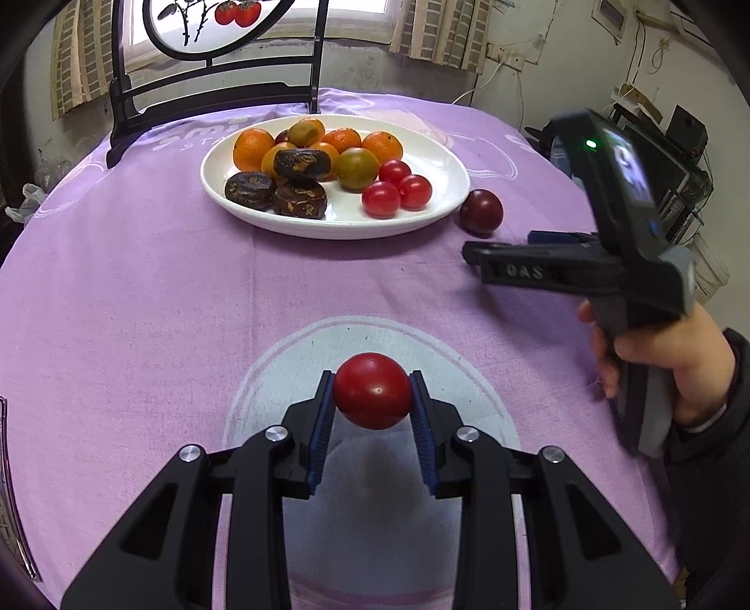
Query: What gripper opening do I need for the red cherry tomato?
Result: ~3.0 cm
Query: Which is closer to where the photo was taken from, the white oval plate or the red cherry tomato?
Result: The red cherry tomato
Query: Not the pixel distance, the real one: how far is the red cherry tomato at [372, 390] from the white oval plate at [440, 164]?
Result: ~26.9 cm
